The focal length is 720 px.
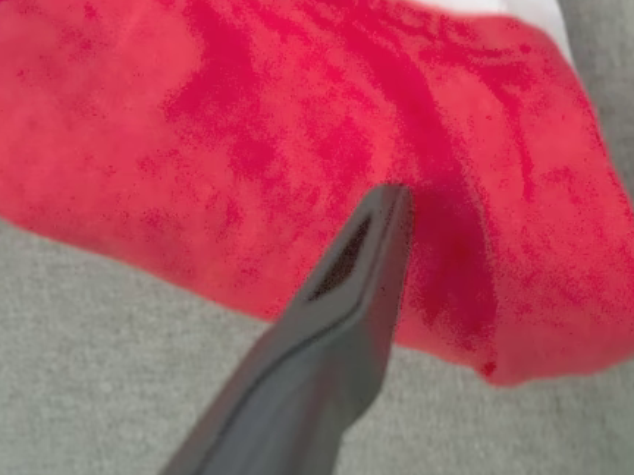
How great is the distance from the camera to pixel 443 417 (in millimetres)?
136

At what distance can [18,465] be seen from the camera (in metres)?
0.203

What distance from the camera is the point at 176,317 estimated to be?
0.171m

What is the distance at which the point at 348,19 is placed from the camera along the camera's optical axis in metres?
0.117

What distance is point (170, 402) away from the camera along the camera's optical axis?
173mm

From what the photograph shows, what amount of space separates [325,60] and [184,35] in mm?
25

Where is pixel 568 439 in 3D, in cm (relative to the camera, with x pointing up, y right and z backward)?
(-3.6, 4.3, -12.2)

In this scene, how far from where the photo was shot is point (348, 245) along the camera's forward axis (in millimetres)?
97

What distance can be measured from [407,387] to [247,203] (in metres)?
0.046

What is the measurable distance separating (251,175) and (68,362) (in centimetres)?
8.7

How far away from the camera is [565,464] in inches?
4.83

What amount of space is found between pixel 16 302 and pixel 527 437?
13.1 centimetres

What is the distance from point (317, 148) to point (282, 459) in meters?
0.061

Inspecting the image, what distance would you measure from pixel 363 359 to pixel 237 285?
5.1 centimetres

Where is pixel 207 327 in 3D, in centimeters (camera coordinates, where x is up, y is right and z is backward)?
(-1.8, -2.2, -16.6)

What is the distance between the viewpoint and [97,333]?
185mm

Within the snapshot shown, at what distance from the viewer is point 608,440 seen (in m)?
0.118

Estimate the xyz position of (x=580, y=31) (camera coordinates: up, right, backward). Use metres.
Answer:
(0.036, 0.045, -0.117)
